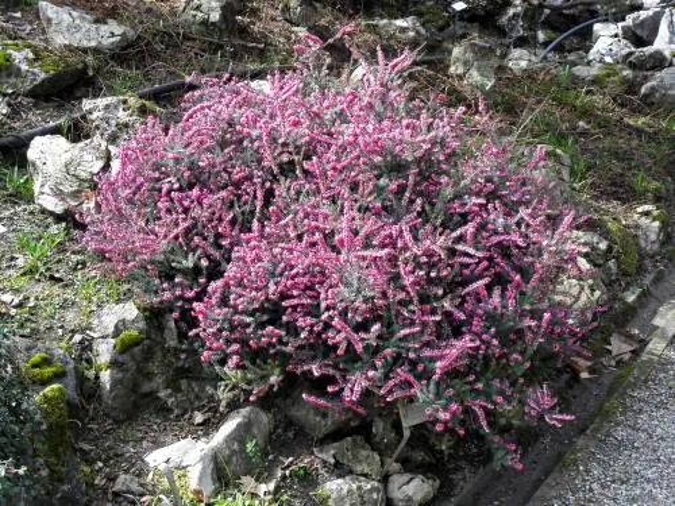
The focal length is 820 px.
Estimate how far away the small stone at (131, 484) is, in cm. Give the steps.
Edge pixels: (112, 487), (146, 491)
True span ≈ 12.8 cm
Span in the image = √((146 - 112)² + (491 - 487)²) = 34 px
Depth = focal length × true span / span in the image = 820 × 12.8 / 34 = 308.7 cm
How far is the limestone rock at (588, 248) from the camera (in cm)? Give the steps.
Edge pixels: (573, 231), (607, 260)
True span ≈ 25.0 cm
Span in the image = √((607 - 573)² + (260 - 231)²) = 45 px
Depth = focal length × true span / span in the image = 820 × 25.0 / 45 = 455.6 cm
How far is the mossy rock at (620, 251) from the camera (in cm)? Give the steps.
Edge pixels: (614, 219), (631, 276)
True span ≈ 34.6 cm
Span in the image = √((631 - 614)² + (276 - 219)²) = 59 px
Depth = focal length × true span / span in the image = 820 × 34.6 / 59 = 480.9 cm
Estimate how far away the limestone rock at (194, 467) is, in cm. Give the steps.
Edge pixels: (143, 460), (213, 460)
True span ≈ 26.2 cm
Span in the image = 213 - 143 = 70 px
Depth = focal length × true span / span in the image = 820 × 26.2 / 70 = 306.9 cm
